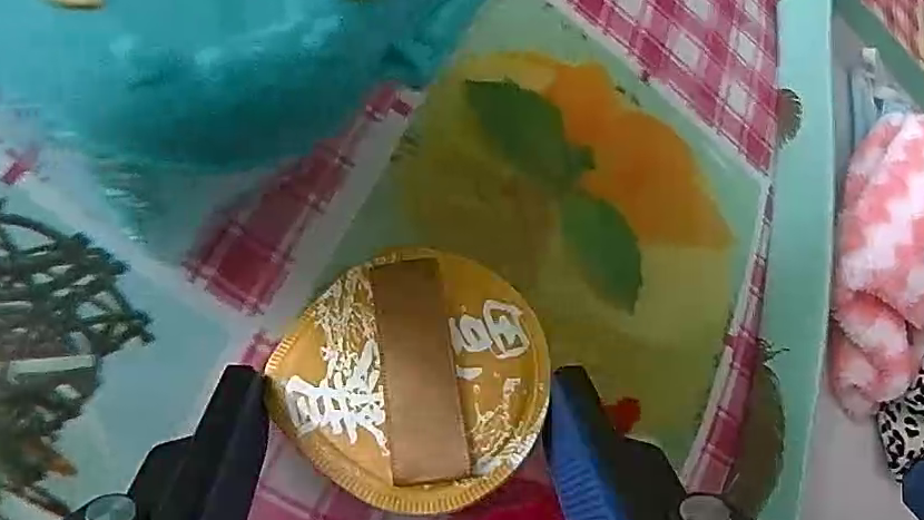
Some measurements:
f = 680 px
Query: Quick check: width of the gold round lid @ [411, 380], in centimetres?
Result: Roughly 4.8cm.
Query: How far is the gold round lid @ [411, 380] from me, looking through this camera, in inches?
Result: Roughly 4.6in.
